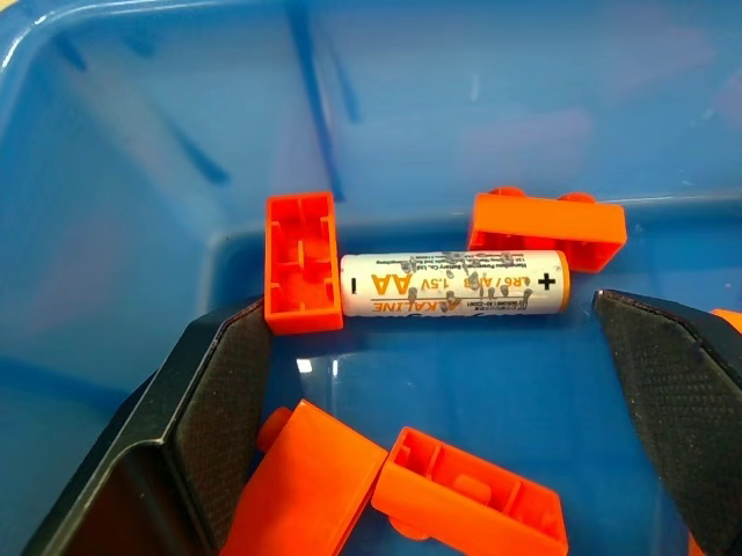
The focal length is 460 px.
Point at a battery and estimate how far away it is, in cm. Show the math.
Pixel: (453, 285)
Edges: (341, 286), (569, 281)
Size in the image = √((569 - 341)² + (286 - 281)²) = 228 px
Actual size ≈ 5.2 cm
Depth = focal length · actual size / size in the image = 460 · 5.2 / 228 = 10.5 cm
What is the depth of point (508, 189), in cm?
11.6
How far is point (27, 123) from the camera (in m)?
0.08
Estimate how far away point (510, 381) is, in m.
0.11
